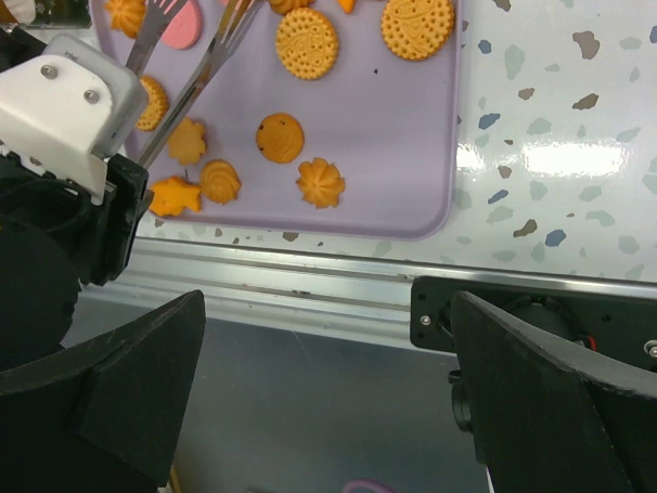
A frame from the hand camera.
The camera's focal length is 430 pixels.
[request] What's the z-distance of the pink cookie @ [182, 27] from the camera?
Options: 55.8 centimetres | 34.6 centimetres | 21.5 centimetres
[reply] 34.6 centimetres
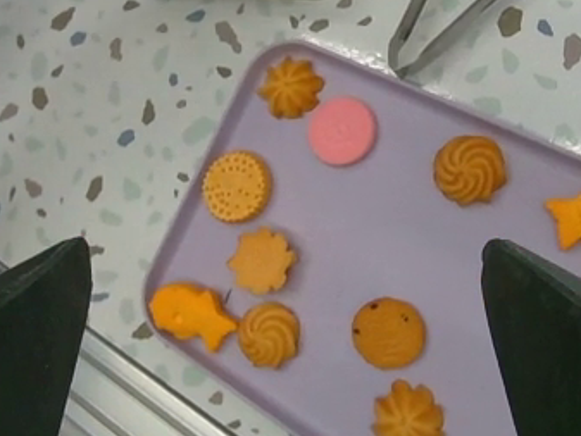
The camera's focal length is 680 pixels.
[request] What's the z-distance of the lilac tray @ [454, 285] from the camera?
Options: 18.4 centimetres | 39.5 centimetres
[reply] 39.5 centimetres
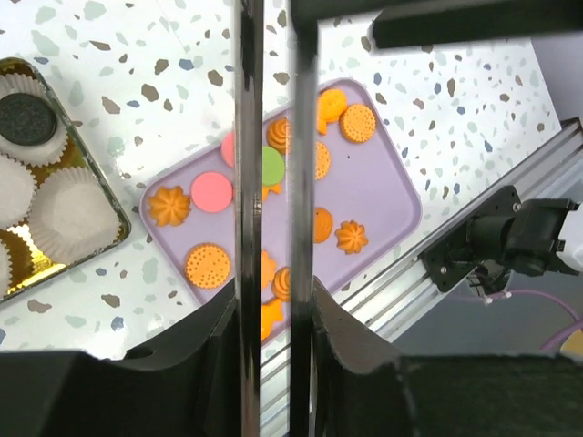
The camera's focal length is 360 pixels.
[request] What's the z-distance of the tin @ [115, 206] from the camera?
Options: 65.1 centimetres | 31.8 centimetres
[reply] 31.8 centimetres
